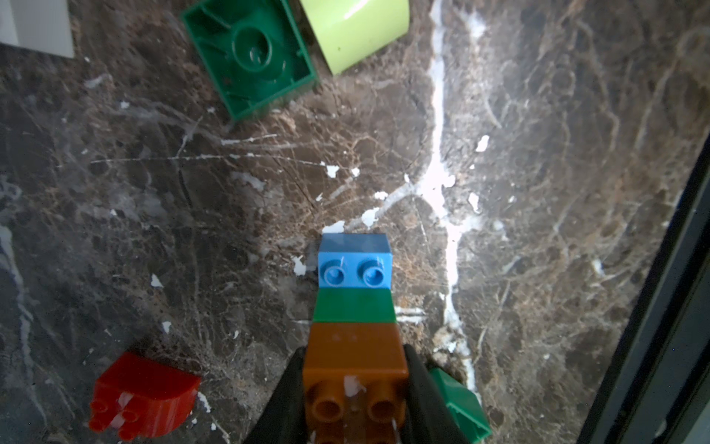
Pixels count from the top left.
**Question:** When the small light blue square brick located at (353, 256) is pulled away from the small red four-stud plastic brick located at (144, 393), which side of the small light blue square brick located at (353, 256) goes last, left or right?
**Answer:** left

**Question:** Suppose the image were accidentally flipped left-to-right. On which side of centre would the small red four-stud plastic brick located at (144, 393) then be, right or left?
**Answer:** right

